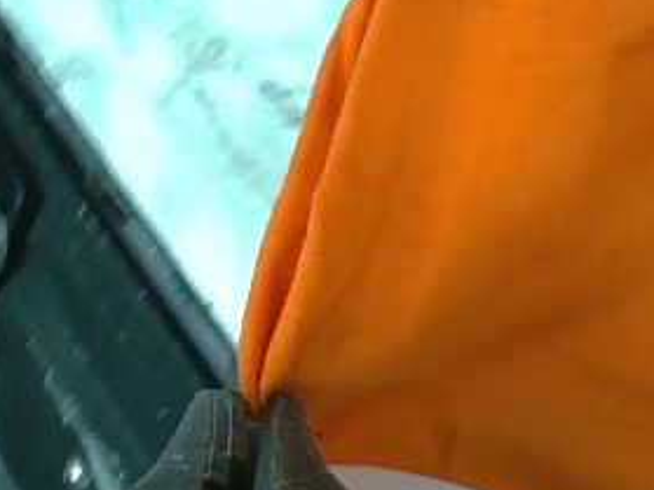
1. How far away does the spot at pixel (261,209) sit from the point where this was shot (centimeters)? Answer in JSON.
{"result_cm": 26.0}
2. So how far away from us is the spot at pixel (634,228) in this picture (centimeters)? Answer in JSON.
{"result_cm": 14.4}
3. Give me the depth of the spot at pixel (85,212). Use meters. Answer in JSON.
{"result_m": 0.334}
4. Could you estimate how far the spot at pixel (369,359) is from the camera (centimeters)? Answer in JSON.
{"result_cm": 14.4}
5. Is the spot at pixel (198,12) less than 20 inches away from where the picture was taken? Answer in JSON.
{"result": true}
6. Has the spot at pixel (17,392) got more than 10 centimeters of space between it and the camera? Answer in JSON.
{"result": true}
